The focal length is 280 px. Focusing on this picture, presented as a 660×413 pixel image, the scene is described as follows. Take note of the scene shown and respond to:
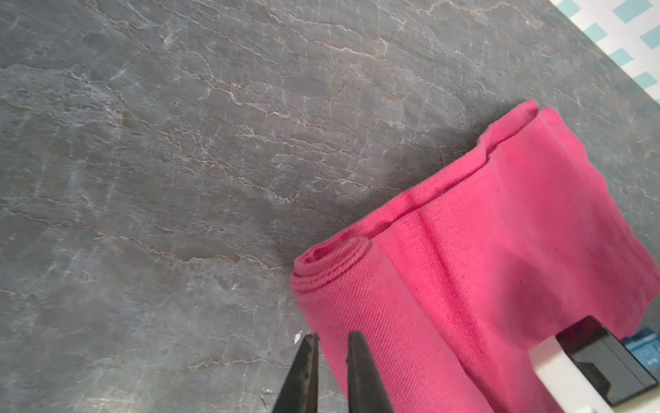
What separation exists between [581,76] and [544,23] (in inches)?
3.35

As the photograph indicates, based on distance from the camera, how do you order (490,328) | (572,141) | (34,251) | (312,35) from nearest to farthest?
(34,251)
(490,328)
(312,35)
(572,141)

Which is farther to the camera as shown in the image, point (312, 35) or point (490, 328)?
point (312, 35)

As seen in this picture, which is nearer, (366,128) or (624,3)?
(366,128)

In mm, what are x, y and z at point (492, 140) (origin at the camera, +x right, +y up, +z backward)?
(162, 62, -270)

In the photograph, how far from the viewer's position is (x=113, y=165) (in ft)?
0.579

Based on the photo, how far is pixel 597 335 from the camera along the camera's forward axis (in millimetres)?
161

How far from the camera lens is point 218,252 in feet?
0.611

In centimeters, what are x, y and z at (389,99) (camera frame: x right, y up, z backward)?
(5.6, 9.4, -25.4)

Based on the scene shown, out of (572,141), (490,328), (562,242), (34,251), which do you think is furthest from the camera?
(572,141)

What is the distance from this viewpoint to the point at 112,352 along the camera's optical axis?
6.31 inches

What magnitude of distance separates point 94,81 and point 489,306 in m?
0.320

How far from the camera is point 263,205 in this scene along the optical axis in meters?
0.201

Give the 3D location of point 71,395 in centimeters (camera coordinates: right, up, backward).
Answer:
(-13.8, -9.4, -15.2)

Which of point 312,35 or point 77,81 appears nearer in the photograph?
point 77,81

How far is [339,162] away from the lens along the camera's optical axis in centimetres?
22.6

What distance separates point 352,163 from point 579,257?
24.7cm

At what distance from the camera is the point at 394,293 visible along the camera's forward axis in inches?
6.60

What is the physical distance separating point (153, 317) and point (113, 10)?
0.201 metres

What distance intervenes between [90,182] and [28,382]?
4.03 inches

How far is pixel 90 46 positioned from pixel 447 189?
282 mm

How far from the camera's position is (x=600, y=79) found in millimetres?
377

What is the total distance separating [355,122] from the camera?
0.781 feet
